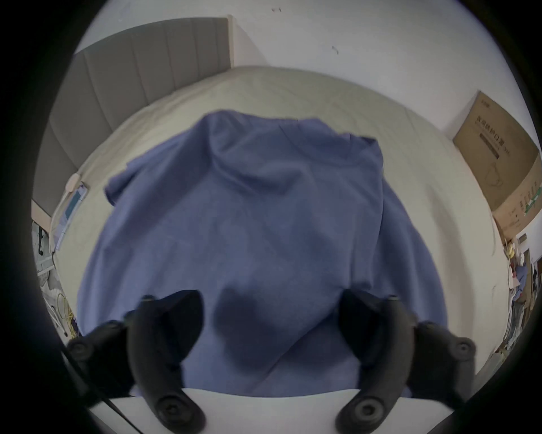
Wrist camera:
The camera is separated from the surface at <144, 122> by 28 centimeters.
The surface at <384, 270> and the surface at <168, 104> are 61 centimeters apart.
The distance from the camera to the surface at <143, 237> is 13 centimeters.
